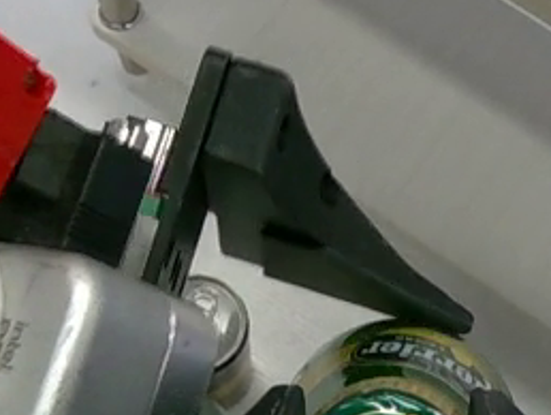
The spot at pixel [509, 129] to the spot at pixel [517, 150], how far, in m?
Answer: It comes to 0.017m.
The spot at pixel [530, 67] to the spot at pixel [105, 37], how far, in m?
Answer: It comes to 0.305m.
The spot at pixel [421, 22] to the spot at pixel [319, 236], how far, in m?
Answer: It comes to 0.468m.
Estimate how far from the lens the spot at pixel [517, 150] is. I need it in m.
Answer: About 0.584m.
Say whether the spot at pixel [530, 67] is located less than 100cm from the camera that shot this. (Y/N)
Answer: Y
